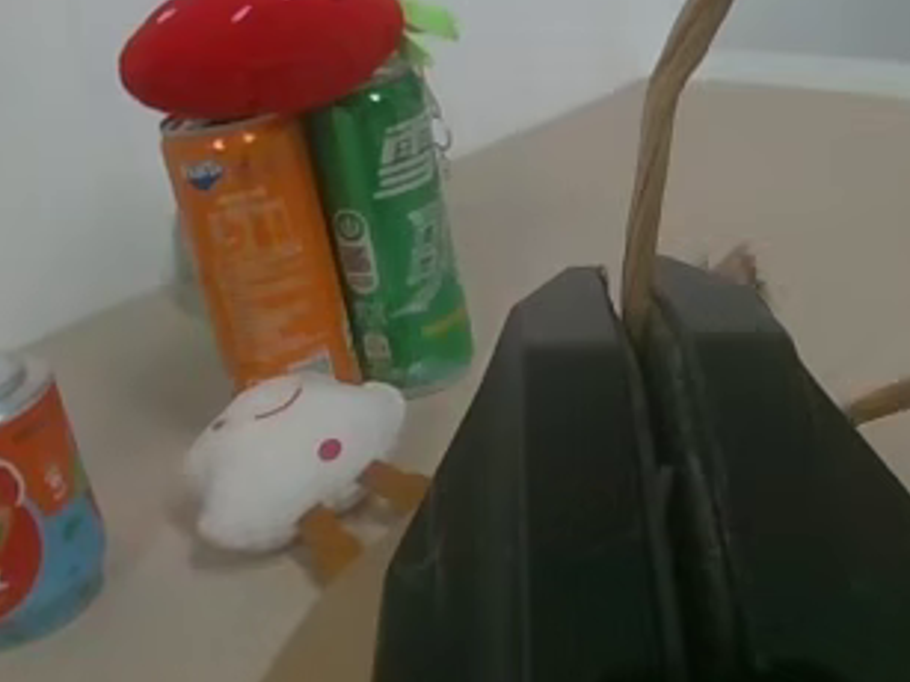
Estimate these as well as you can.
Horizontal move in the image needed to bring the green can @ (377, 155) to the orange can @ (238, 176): left.
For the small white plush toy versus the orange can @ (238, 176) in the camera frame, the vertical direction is down.
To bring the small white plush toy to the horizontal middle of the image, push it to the right.
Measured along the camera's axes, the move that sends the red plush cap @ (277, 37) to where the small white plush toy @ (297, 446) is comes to 1.3 centimeters right, 15.6 centimeters down and 2.8 centimeters back.
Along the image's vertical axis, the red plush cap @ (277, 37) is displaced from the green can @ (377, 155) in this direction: up.
